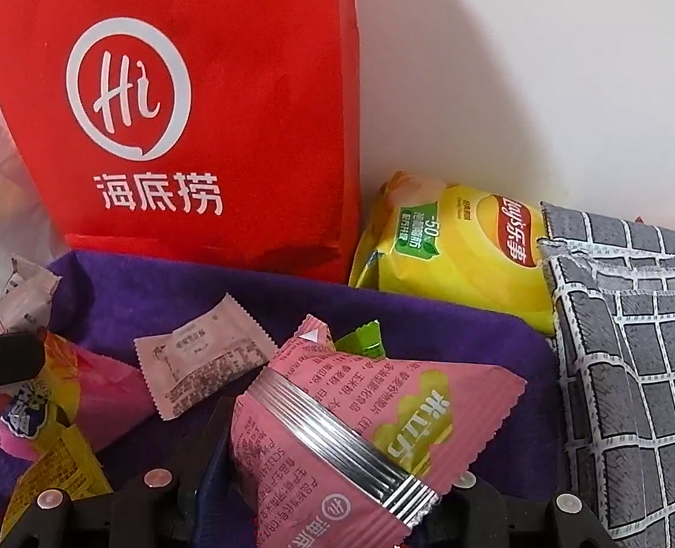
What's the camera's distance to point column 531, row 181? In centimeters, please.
27.8 cm.
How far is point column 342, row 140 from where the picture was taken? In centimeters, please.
15.7 cm.
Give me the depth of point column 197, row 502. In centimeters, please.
6.4 cm.
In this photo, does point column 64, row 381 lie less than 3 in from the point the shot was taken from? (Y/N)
N.
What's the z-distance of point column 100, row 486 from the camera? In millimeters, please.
123 mm.
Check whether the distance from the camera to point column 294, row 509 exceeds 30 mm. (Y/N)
Y.
